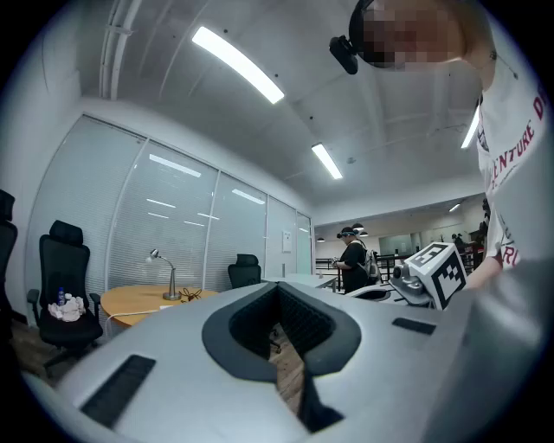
Query: Tell me by how much pixel (269, 236) is farther from the camera than pixel (202, 167). (Unit: meters) Format: JSON
Result: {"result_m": 0.82}
Query: Tell me by how much pixel (199, 162) is farther from the camera than the lamp near (171, 288). (Unit: meters) Format: JSON
Result: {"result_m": 0.86}
Query: Tell me by how much pixel (384, 232) is farther from the camera than pixel (196, 281). (Unit: meters) Format: JSON
Result: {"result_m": 4.15}
Query: Does pixel (281, 142) sit beyond the 1.6m mark from the camera? Format: JSON
Result: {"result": true}
